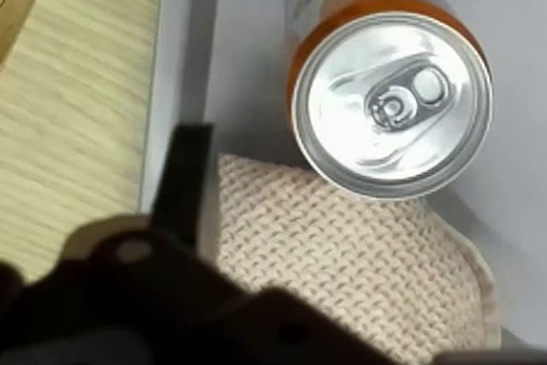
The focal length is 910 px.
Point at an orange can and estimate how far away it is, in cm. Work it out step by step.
Position in the image: (392, 94)
Edges: (289, 71), (488, 65)
Apparent size = sqrt((488 - 289)^2 + (71 - 65)^2) = 199 px
Real size ≈ 5.3 cm
Distance from the camera = focal length * real size / apparent size = 910 * 5.3 / 199 = 24.2 cm
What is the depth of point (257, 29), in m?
0.345
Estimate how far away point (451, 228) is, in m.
0.349
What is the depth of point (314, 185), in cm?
30.0
